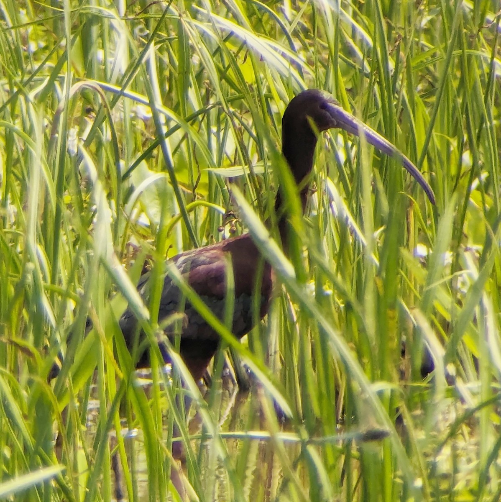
camera depth of the dark brown bird located at column 242, row 247 (m) = 1.29
